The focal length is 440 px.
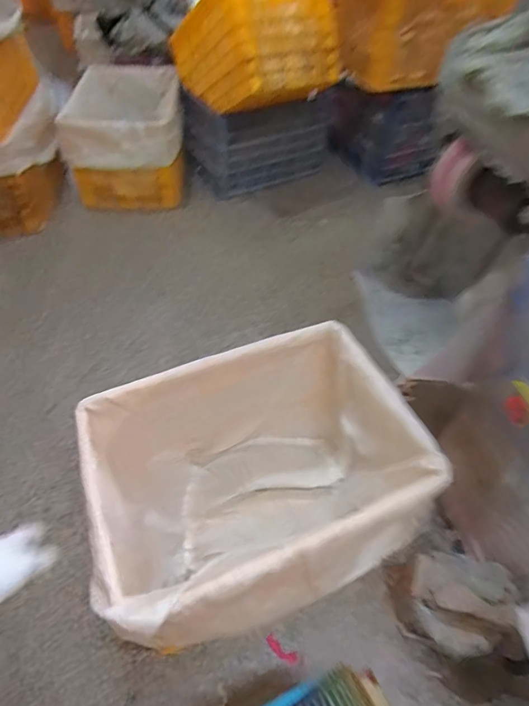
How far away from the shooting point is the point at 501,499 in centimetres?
98.1

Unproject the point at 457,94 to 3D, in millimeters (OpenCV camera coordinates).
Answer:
(362, -485, 818)

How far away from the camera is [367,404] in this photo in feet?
3.496

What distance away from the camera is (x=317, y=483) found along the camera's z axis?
47.66 inches

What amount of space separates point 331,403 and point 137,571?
654 millimetres

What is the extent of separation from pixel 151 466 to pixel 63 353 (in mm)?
596

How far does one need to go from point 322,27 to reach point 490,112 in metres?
1.467

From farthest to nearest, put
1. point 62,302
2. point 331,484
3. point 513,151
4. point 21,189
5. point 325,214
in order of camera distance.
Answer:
1. point 325,214
2. point 21,189
3. point 62,302
4. point 331,484
5. point 513,151

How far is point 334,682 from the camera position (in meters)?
0.581

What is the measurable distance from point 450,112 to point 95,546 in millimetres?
1046

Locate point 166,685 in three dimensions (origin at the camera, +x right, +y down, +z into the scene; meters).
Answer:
(-0.213, 0.725, 0.953)

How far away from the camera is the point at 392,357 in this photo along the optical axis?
109.8 cm

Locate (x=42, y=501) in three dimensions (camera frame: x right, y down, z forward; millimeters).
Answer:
(-617, 412, 1213)

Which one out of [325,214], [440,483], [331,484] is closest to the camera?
[440,483]

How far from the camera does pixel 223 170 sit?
7.066ft

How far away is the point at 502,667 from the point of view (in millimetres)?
970

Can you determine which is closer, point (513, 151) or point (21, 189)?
point (513, 151)

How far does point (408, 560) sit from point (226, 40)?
2107mm

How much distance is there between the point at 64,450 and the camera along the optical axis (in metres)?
1.313

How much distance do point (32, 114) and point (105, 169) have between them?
48.3cm

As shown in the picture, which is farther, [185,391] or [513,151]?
[185,391]

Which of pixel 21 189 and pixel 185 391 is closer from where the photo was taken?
pixel 185 391

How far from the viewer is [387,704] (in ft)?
1.940
